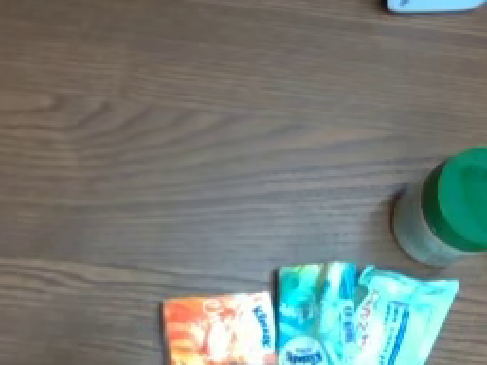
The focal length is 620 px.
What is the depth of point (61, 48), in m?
0.455
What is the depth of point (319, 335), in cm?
40.4
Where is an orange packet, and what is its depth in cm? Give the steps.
Location: (218, 328)
Edge pixels: (166, 337), (274, 328)
Apparent size = √((274 − 166)² + (337 − 328)²) = 108 px
Actual size ≈ 7.2 cm
Depth = focal length × actual size ÷ apparent size = 620 × 7.2 ÷ 108 = 41.3 cm
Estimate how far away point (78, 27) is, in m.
0.459
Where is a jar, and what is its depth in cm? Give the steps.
Location: (463, 210)
Edge pixels: (440, 165), (482, 250)
Apparent size = √((482 − 440)² + (250 − 165)²) = 95 px
Actual size ≈ 6.0 cm
Depth = focal length × actual size ÷ apparent size = 620 × 6.0 ÷ 95 = 39.2 cm
